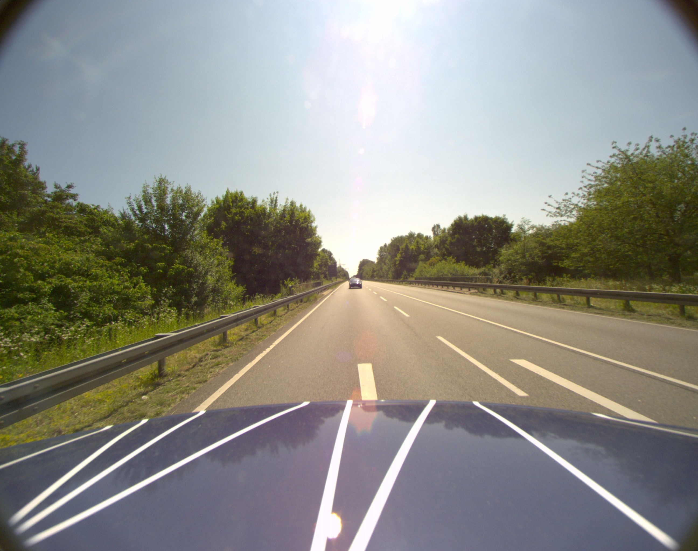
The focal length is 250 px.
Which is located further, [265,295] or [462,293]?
[265,295]

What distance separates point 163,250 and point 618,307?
16.2 meters

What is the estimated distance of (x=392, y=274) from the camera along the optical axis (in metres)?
64.4

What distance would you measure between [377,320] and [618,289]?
12.2m

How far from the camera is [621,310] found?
8405 millimetres

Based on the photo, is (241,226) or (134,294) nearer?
(134,294)

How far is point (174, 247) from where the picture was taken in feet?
31.7

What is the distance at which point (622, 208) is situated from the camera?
543 inches

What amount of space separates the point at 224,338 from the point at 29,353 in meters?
2.94

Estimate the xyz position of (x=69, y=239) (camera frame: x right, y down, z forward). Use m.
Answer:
(-13.12, -1.82, 11.43)

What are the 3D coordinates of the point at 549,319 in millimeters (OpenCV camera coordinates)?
(6589, 1364, 8109)

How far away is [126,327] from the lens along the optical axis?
687cm

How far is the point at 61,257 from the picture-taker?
6.66 meters

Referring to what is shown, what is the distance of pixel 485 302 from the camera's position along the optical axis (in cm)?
1320

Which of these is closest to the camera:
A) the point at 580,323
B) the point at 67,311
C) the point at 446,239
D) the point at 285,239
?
the point at 67,311

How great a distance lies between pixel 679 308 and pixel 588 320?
1.85 m

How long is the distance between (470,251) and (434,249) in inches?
324

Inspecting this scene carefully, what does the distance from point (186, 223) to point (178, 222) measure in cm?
46

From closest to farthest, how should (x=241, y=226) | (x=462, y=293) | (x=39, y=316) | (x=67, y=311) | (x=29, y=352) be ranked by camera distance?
(x=29, y=352) < (x=39, y=316) < (x=67, y=311) < (x=462, y=293) < (x=241, y=226)

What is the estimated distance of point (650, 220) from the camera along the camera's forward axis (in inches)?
483

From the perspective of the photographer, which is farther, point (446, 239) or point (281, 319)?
point (446, 239)

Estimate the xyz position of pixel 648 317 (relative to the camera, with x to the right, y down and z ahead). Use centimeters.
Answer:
(916, 119, 752)

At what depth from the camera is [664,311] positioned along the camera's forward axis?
8.63 meters
